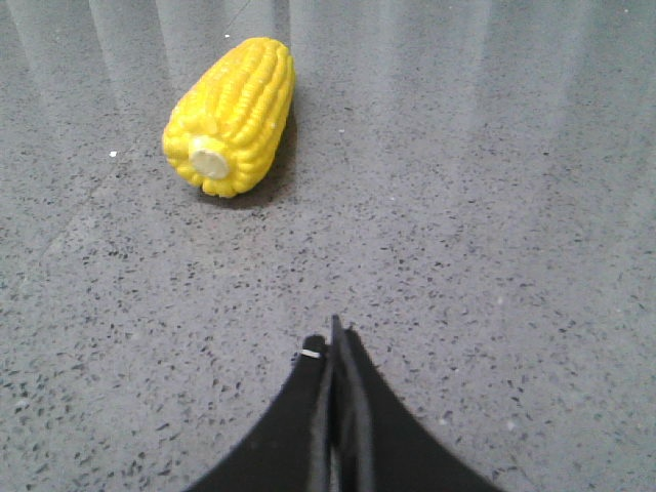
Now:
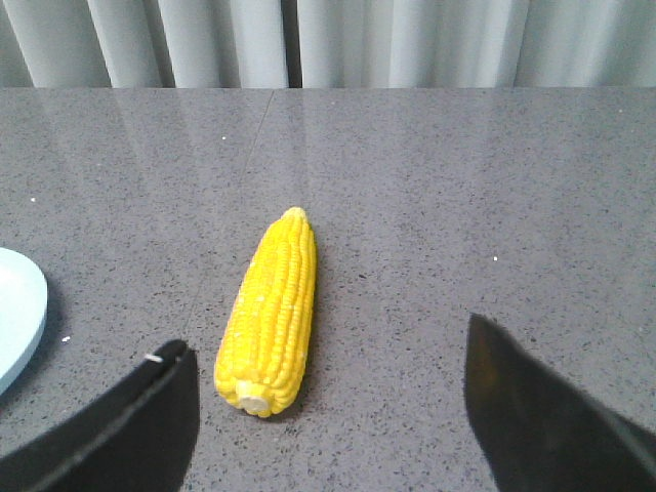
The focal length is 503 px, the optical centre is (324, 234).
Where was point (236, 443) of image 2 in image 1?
[188, 223]
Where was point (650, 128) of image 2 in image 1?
out of view
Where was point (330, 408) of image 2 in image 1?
[306, 199]
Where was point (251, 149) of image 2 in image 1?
[229, 24]
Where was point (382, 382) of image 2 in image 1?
[369, 182]
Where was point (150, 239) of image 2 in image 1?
[106, 78]
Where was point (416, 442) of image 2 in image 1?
[409, 225]
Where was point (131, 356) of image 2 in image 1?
[70, 157]
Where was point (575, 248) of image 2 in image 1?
[588, 93]
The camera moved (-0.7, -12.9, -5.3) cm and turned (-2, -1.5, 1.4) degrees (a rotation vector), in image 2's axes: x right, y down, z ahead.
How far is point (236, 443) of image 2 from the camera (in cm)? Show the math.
Match in image 1: (188, 223)
Lens distortion: small
With the camera's turn undone = (188, 223) rotated by (2, 1.5, -1.4) degrees = (201, 209)
Disparity in y = 209 − 443 = -234 px
Pixels from centre = 209 − 234 = -25 px
Depth = (focal length × move down − pixels from centre × move ahead) / disparity = (503 × (-12.9) − (-25) × (-5.3)) / (-234) = (-6488.7 − 132.5) / (-234) = -6621.2 / (-234) = 28.3 cm
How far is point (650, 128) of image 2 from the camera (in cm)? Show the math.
Match in image 1: out of view, so can't triangulate
Depth ≈ 55.9 cm
